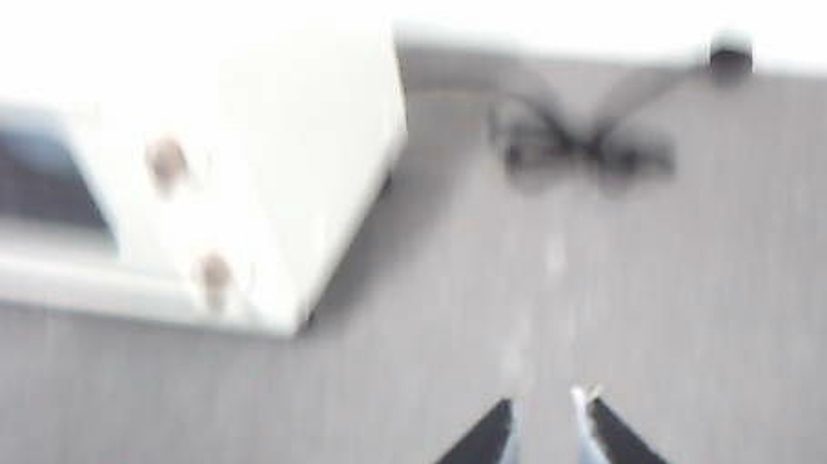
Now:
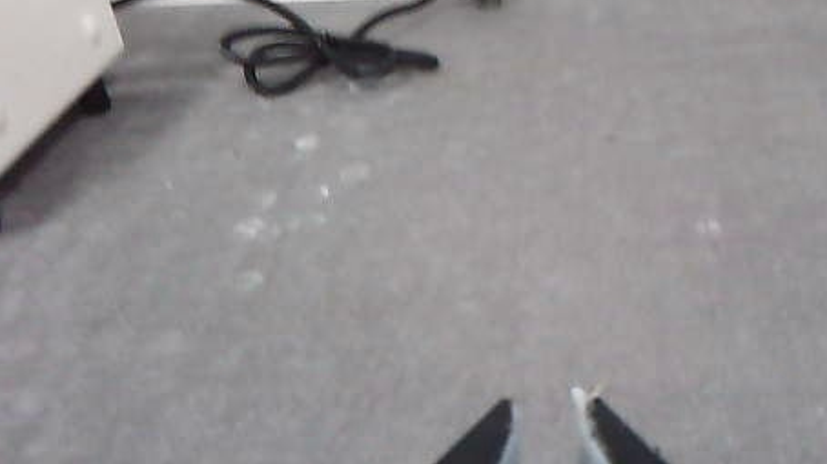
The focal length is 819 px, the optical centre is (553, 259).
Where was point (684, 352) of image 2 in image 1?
out of view
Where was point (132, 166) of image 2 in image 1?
[416, 262]
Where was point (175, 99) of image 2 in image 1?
[448, 177]
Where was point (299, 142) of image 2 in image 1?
[553, 255]
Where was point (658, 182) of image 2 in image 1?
out of view
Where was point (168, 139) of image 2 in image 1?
[444, 231]
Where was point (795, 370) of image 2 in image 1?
out of view
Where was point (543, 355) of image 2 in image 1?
out of view
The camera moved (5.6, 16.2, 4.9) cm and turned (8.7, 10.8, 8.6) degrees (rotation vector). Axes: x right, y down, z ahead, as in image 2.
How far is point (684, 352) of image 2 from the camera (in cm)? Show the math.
Match in image 1: out of view, so can't triangulate
Depth ≈ 33.9 cm
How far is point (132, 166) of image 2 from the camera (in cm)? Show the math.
Match in image 1: (416, 262)
Lens distortion: small
Without the rotation = (416, 262) rotated by (-8.7, -10.8, -8.6) degrees = (259, 425)
Disparity in y = 425 - 166 = 259 px
Pixels from centre = 425 - 259 = 166 px
Depth = (focal length × move down - pixels from centre × move ahead) / disparity = (819 × 16.2 - 166 × 4.9) / 259 = (13267.8 - 813.4) / 259 = 12454.4 / 259 = 48.1 cm
